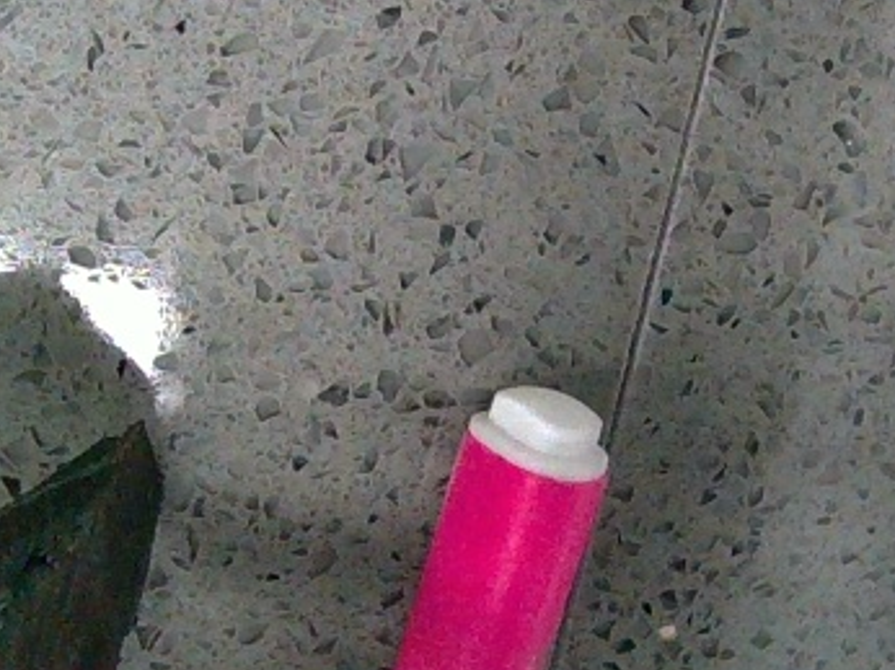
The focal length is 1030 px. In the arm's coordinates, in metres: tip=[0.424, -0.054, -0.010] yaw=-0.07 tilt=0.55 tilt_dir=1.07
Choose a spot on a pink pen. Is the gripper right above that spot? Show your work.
Pink pen: at (528, 479)
Going straight down, the gripper lands at: (566, 489)
Error right in the image ≈ -0.004 m
Error up in the image ≈ 0.001 m
Image right, in the arm's axes = (cos(yaw), sin(yaw)) = (cos(-0.07), sin(-0.07)) = (0.998, -0.070)
Image up, in the arm's axes = (-sin(yaw), cos(yaw)) = (0.070, 0.998)
Move = error right · image right + error up · image up = -0.004 · (0.998, -0.070) + 0.001 · (0.070, 0.998) = (-0.004, 0.001) m
Goal = tip + move = (0.424, -0.054) + (-0.004, 0.001) = (0.420, -0.053) m
Distance to move = √((-0.004)² + 0.001²) = 0.004 m
Lined up (within 0.02 m)? 0.004 < 0.02, so yes
